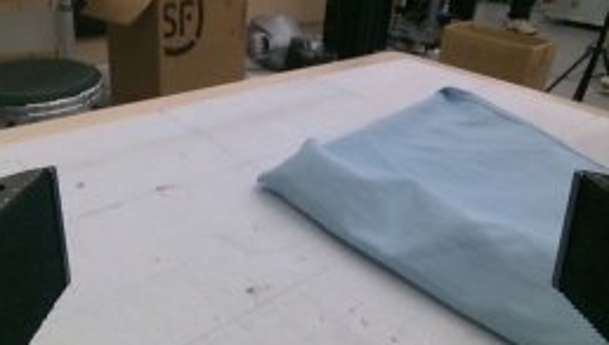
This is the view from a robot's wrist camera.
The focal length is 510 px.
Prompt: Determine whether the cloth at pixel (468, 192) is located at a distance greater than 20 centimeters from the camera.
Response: Yep

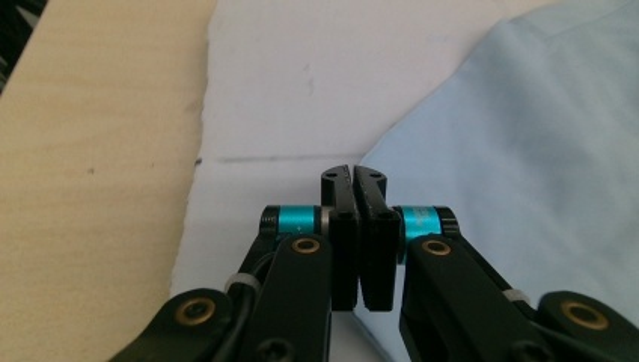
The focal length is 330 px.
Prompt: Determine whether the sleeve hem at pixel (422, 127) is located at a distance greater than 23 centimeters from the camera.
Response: Nope

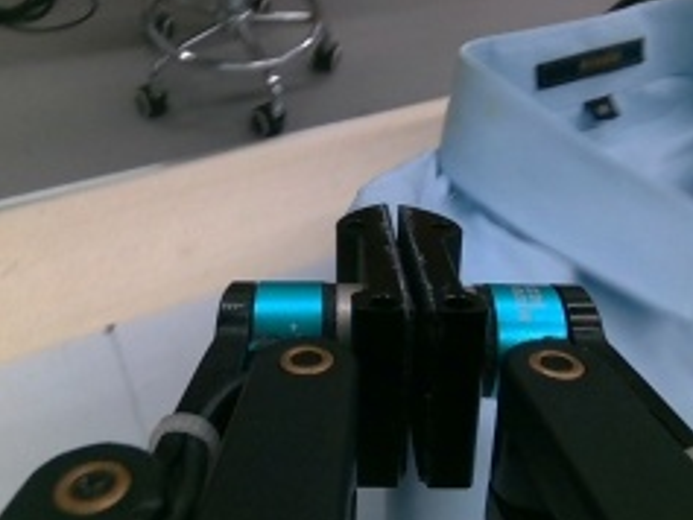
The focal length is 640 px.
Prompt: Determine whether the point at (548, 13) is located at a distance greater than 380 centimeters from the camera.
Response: Nope

